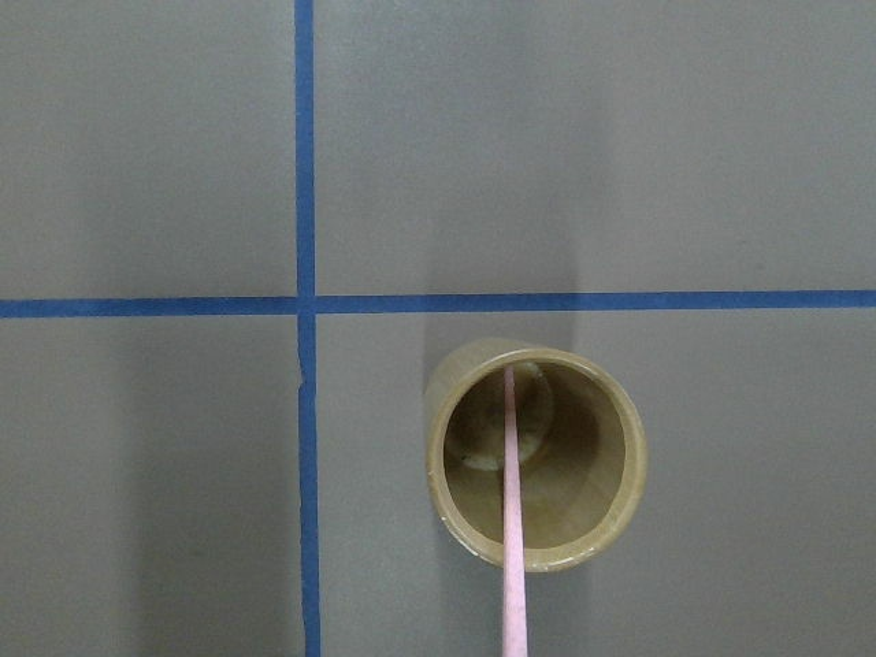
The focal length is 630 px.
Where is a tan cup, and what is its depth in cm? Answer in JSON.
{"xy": [582, 503], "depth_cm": 26.3}
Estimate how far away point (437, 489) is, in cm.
23.4
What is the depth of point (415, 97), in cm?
35.6
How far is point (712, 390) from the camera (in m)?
0.368
